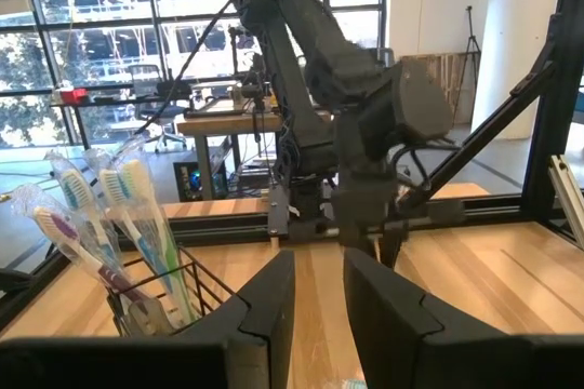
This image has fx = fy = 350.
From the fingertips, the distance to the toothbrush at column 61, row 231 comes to 201 millimeters.
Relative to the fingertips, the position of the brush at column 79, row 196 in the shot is higher.
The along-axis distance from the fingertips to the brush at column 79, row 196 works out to 151 millimeters.
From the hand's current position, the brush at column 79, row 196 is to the left.
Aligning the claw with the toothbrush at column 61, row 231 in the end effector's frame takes 162 millimeters left and 44 millimeters down.
